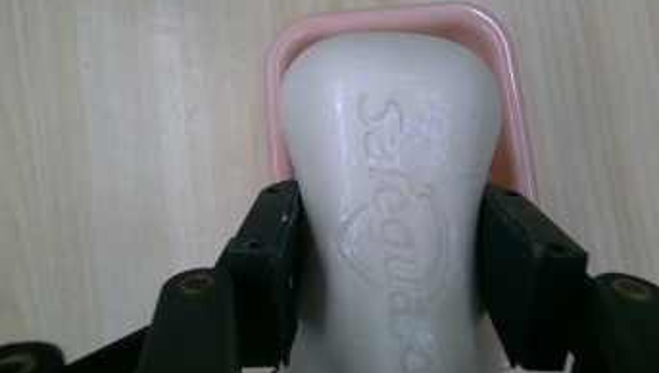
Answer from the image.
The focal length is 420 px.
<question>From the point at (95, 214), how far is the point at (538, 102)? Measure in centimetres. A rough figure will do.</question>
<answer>18 centimetres</answer>
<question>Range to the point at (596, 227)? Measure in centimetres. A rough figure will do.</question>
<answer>16 centimetres</answer>
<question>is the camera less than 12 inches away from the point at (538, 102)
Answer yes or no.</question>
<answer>yes</answer>
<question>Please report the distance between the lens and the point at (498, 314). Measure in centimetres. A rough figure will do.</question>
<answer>8 centimetres</answer>
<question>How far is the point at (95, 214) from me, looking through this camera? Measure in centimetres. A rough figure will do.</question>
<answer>17 centimetres</answer>
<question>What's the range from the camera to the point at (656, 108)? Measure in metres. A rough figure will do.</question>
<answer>0.16 metres</answer>
